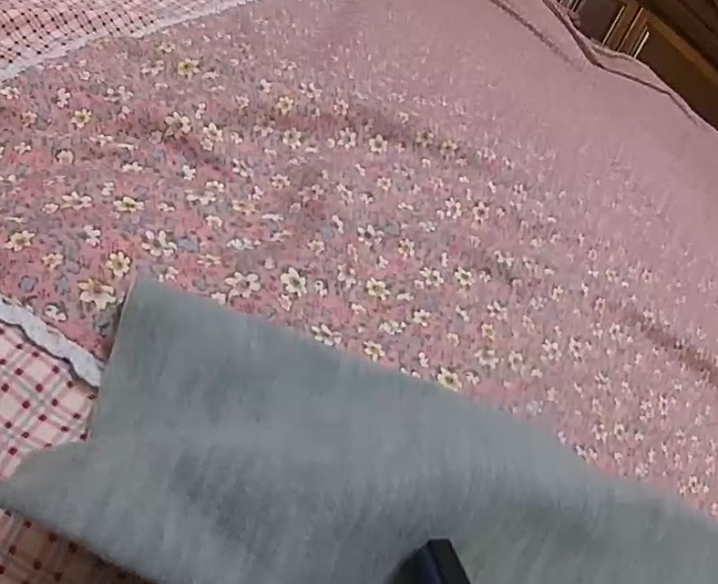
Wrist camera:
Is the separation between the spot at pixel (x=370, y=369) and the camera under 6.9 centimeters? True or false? false
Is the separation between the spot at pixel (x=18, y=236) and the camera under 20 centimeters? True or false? true
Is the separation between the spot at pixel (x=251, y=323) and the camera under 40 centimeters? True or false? true
